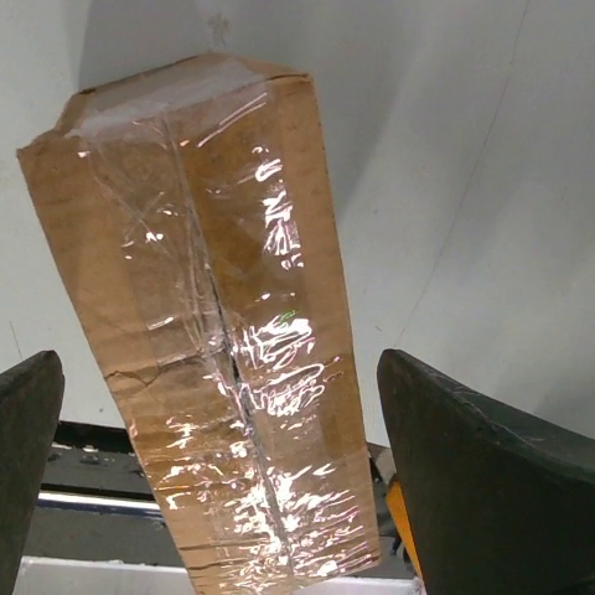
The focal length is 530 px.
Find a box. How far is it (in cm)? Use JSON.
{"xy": [175, 170], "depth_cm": 13.1}
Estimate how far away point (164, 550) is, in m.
0.442
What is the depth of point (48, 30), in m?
0.264
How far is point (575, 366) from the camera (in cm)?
41.1
